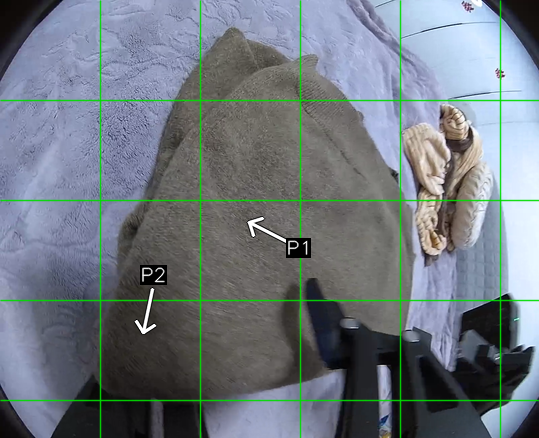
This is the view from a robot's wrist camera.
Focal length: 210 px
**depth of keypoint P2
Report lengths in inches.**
2.7

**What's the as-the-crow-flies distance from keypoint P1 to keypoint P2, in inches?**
3.0

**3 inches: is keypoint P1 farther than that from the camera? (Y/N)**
Y

